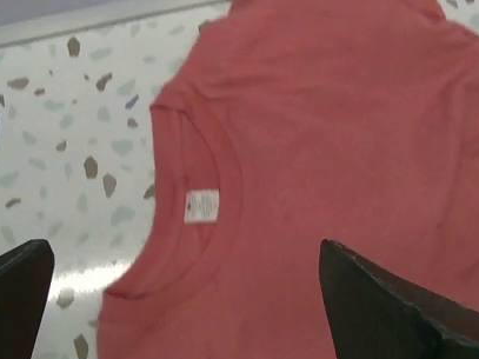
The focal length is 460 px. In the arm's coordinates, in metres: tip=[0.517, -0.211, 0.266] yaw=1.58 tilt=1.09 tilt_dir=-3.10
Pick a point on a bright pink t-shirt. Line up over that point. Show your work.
Bright pink t-shirt: pixel (344, 113)
Spot straight below the gripper: (212, 275)
Gap right in the image ≈ 0.117 m
Gap up in the image ≈ 0.140 m
Image right, in the arm's axes = (cos(yaw), sin(yaw)) = (cos(1.58), sin(1.58)) = (-0.009, 1.000)
Image up, in the arm's axes = (-sin(yaw), cos(yaw)) = (-1.000, -0.009)
Move = gap right × image right + gap up × image up = 0.117 × (-0.009, 1.000) + 0.140 × (-1.000, -0.009) = (-0.141, 0.116) m
Goal = tip + move = (0.517, -0.211) + (-0.141, 0.116) = (0.376, -0.095) m
Distance to move = √((-0.141)² + 0.116²) = 0.183 m
Lined up already (within 0.02 m)? 0.183 ≥ 0.02, so no
